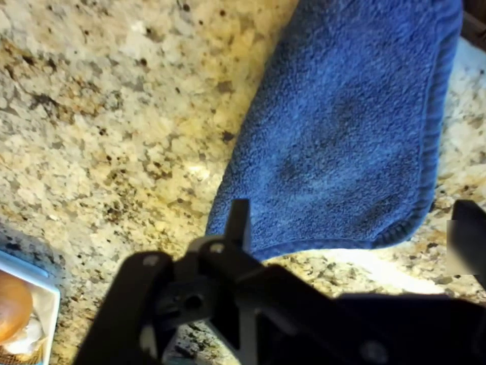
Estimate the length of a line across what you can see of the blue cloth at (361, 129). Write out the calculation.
True size ≈ 12.3 cm
Edge pixels: (248, 111), (438, 142)
Size in pixels = √((438 − 248)² + (142 − 111)²) = 193 px
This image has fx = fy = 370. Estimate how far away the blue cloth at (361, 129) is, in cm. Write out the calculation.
Distance = focal length × true size ÷ size in pixels = 370 × 12.3 ÷ 193 = 23.6 cm
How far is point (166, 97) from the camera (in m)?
0.260
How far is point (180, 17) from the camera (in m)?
0.227
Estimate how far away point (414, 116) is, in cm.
23.0
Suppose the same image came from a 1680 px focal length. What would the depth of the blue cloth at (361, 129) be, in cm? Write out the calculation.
Distance = focal length × true size ÷ size in pixels = 1680 × 12.3 ÷ 193 = 107.1 cm
